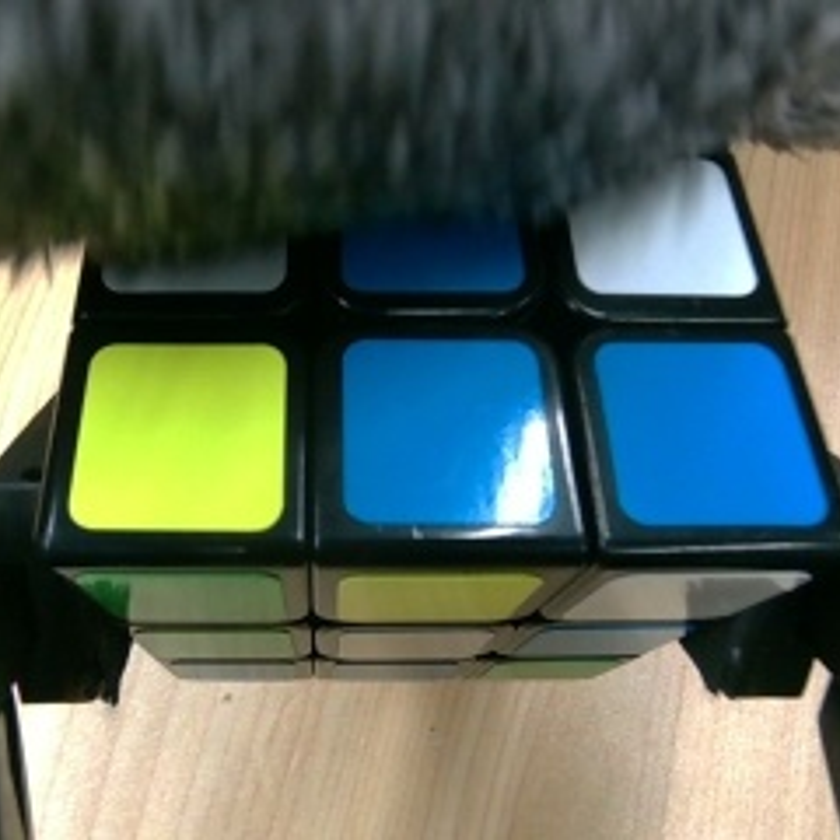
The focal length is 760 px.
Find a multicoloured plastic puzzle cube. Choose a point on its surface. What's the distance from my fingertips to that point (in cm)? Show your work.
Where the fingertips would meet: pixel (405, 463), depth ~ 11.2 cm
Multicoloured plastic puzzle cube: pixel (442, 456), depth ~ 6.6 cm
Ahead = object depth - fingertip depth = 6.6 - 11.2 = -4.6 cm
Right of the fingertips ~ -0.1 cm
Down from the fingertips ~ -0.3 cm
Total distance = sqrt(ahead**2 + right**2 + down**2) = sqrt((-4.6)**2 + (-0.1)**2 + (-0.3)**2) = 4.6 cm
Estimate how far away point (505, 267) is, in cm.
7.3
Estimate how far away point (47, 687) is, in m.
0.082
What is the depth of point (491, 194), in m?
0.069
